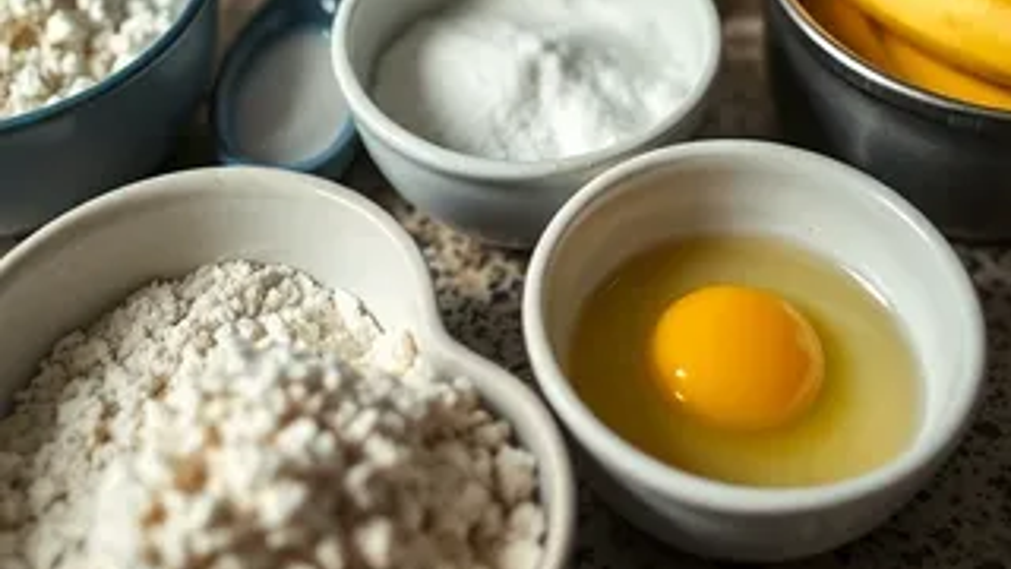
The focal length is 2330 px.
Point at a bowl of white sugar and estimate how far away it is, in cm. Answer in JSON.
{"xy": [519, 61], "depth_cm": 68.7}
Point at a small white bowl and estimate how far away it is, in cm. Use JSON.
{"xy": [810, 226], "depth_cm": 65.0}
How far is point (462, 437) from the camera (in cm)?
59.1
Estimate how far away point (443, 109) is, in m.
0.682
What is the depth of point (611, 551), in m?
0.617
